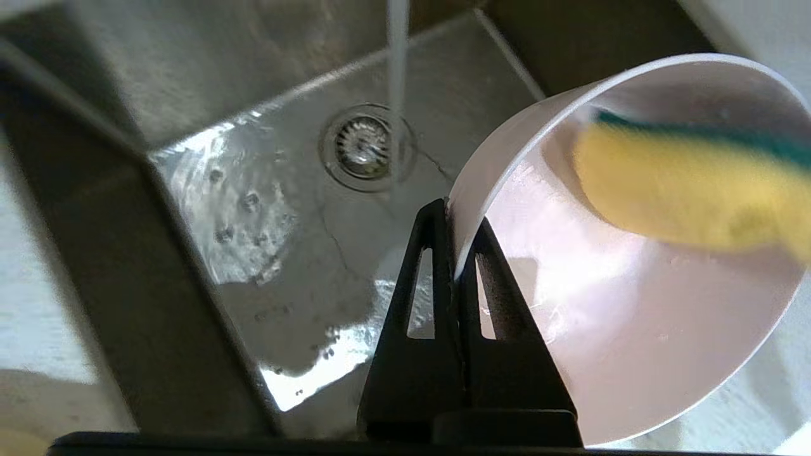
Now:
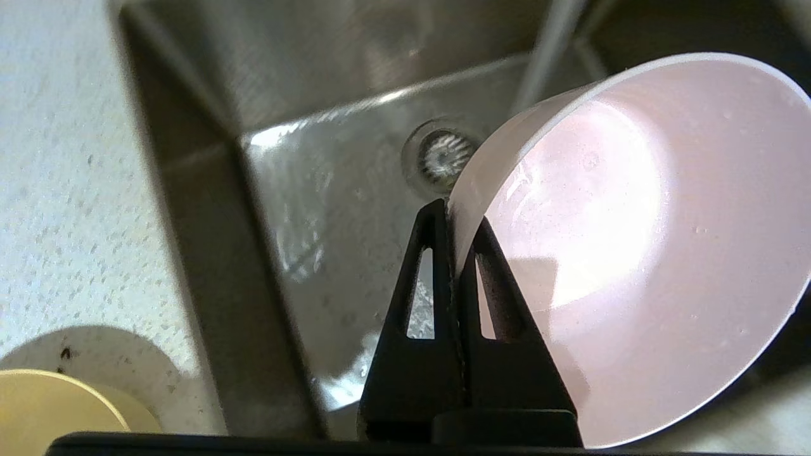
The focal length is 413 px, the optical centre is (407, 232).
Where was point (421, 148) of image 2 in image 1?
[338, 136]
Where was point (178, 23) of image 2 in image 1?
[39, 42]
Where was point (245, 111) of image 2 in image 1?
[149, 128]
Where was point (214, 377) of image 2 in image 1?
[124, 399]
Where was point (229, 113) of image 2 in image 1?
[131, 133]
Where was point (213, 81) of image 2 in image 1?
[101, 99]
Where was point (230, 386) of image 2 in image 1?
[148, 405]
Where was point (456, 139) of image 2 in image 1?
[371, 124]
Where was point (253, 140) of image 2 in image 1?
[163, 155]
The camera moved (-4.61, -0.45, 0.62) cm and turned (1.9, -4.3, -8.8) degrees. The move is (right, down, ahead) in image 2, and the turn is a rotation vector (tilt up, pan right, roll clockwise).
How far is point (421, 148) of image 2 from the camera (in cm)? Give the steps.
Match in image 1: (338, 136)
Lens distortion: small
Without the rotation = (338, 136) rotated by (-1.9, 4.3, 8.8) degrees = (384, 144)
Shift in x = 384 - 421 = -37 px
Pixels from centre = 384 - 407 = -23 px
Depth = (focal length * move right - pixels from centre * move ahead) / shift = (413 * (-4.61) - (-23) * 0.62) / (-37) = (-1903.93 - (-14.26)) / (-37) = -1889.67 / (-37) = 51.1 cm
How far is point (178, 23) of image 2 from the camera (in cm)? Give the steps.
Match in image 1: (39, 42)
Lens distortion: small
Without the rotation = (39, 42) rotated by (-1.9, 4.3, 8.8) degrees = (125, 21)
Shift in x = 125 - 178 = -53 px
Pixels from centre = 125 - 407 = -282 px
Depth = (focal length * move right - pixels from centre * move ahead) / shift = (413 * (-4.61) - (-282) * 0.62) / (-53) = (-1903.93 - (-174.84)) / (-53) = -1729.09 / (-53) = 32.6 cm
